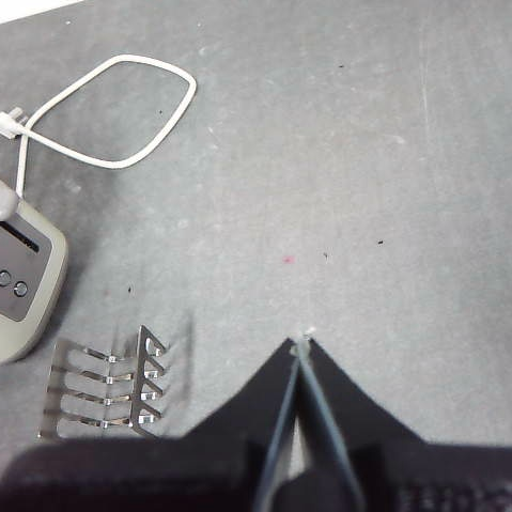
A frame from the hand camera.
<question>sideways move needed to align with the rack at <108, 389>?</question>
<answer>left: 6.9 in</answer>
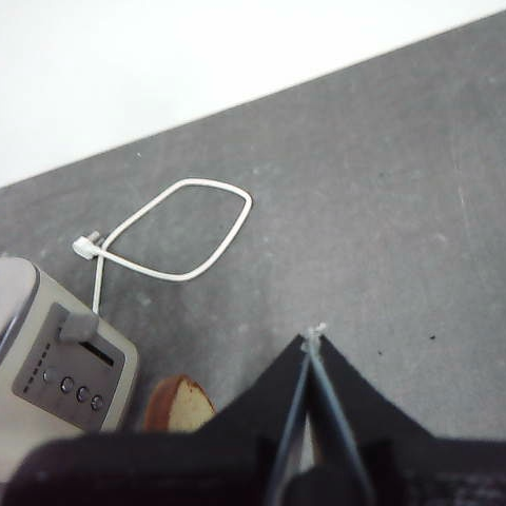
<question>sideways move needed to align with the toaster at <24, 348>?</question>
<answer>left: 9.1 in</answer>
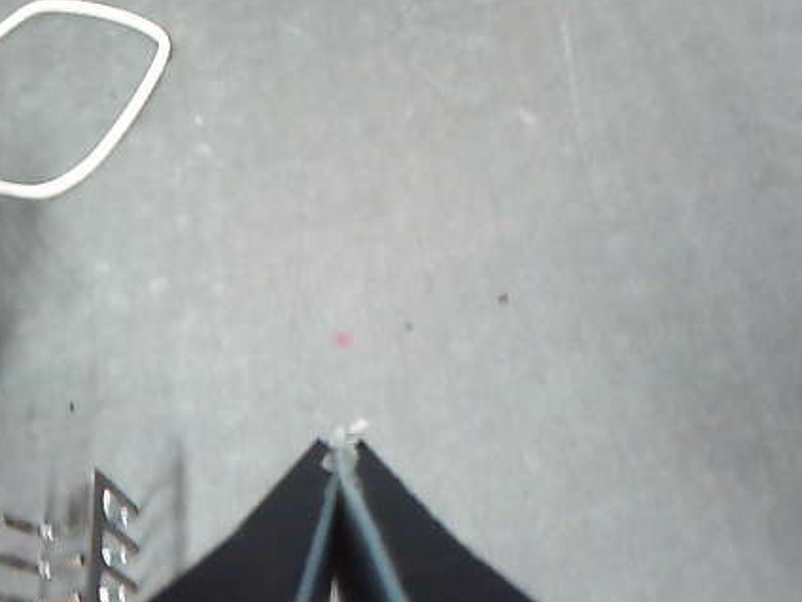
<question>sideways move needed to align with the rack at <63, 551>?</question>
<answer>left: 5.8 in</answer>
